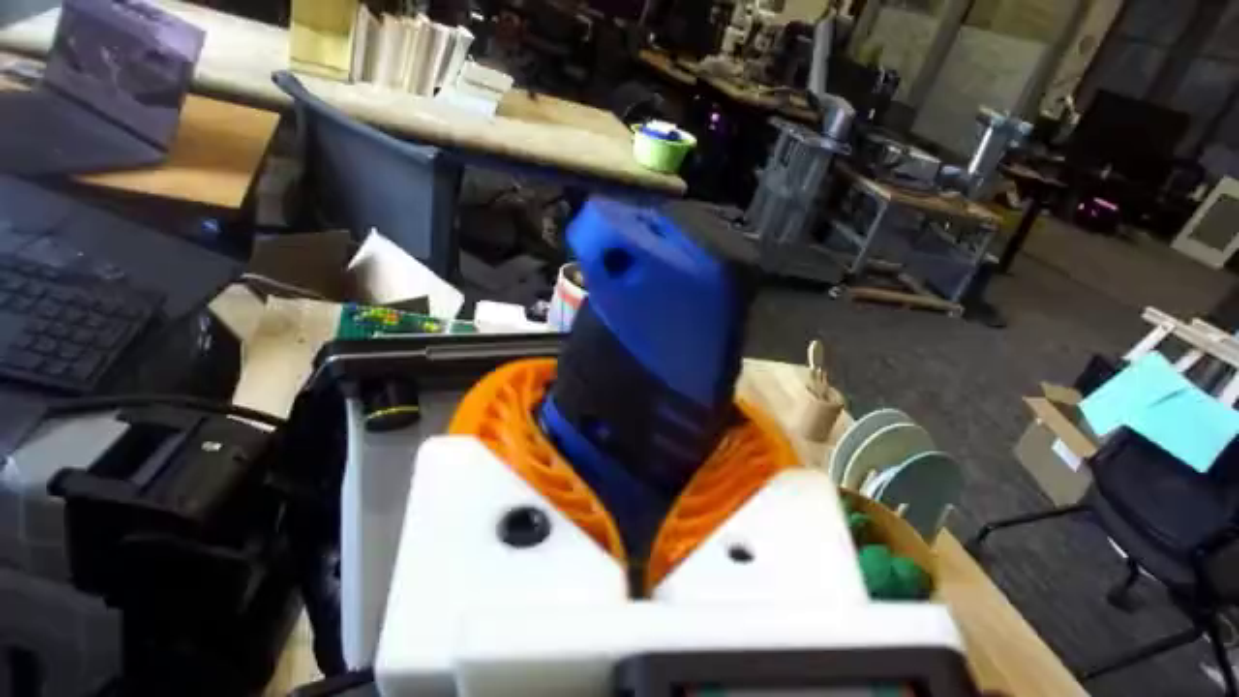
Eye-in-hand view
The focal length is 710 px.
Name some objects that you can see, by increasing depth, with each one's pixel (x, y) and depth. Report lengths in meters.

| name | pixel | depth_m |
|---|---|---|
| green vegetable | [885, 575] | 0.568 |
| plate | [928, 483] | 0.726 |
| cardboard box | [281, 337] | 0.762 |
| black laptop | [113, 88] | 1.200 |
| black office chair | [359, 177] | 1.400 |
| black office chair | [1174, 523] | 1.810 |
| book | [366, 26] | 2.182 |
| book | [413, 26] | 2.194 |
| book | [442, 35] | 2.216 |
| book | [461, 39] | 2.221 |
| book | [384, 64] | 2.241 |
| book | [424, 68] | 2.257 |
| green bowl | [655, 153] | 2.279 |
| cardboard box | [1056, 444] | 2.948 |

